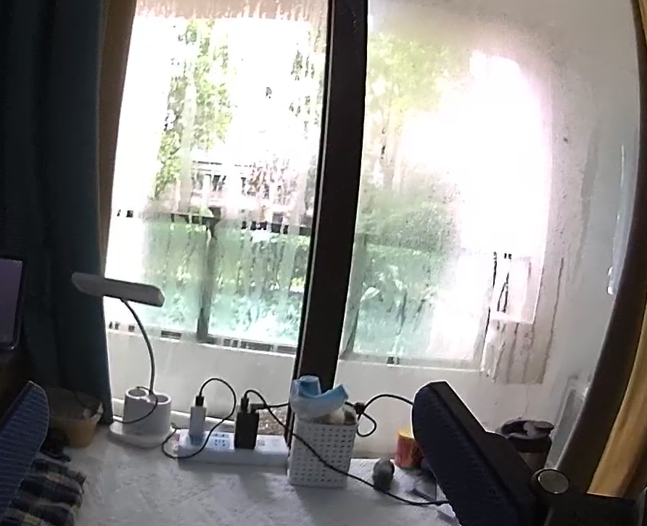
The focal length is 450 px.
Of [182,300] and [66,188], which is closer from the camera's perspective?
[66,188]

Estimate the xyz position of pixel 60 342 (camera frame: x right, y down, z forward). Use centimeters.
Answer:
(-45.5, 14.3, 68.1)

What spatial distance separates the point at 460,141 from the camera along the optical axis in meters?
0.791

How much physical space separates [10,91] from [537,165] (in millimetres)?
983

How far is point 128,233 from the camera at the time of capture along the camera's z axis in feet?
2.532

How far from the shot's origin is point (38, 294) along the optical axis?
67.2 centimetres

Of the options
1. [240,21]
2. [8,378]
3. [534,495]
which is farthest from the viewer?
[240,21]

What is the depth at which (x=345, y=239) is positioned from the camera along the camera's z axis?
2.530 ft

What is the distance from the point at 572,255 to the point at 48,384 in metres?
1.050

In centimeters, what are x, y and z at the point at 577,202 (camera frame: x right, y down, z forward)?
(53.7, -12.1, 82.0)

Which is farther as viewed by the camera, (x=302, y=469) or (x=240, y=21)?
(x=240, y=21)

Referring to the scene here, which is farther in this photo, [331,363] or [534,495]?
[331,363]

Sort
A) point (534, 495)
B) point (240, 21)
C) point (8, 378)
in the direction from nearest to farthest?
point (534, 495)
point (8, 378)
point (240, 21)

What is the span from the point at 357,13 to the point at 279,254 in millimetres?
475

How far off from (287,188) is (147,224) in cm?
26.6

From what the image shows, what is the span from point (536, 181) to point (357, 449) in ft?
2.025

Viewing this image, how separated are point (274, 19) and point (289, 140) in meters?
0.246

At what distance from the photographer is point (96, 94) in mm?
579

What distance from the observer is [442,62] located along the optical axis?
30.56 inches

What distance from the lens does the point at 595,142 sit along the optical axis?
813 mm

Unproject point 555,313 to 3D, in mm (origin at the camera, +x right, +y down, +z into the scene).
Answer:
(487, 100, 835)

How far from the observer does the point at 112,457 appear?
616 mm

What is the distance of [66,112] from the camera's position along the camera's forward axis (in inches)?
23.01
